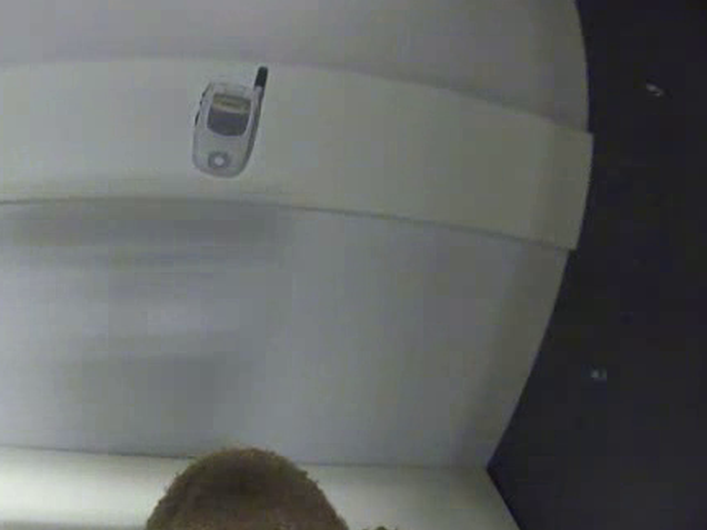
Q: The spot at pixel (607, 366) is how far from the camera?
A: 23.2 cm
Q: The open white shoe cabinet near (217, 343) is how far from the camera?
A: 24.6 cm
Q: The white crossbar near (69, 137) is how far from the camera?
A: 20.2 cm
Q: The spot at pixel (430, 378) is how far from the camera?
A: 27.9 cm
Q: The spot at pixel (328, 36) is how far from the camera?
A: 21.9 cm
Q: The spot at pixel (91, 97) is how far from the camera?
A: 20.0 cm
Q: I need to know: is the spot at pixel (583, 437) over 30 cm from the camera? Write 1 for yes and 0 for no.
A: 0
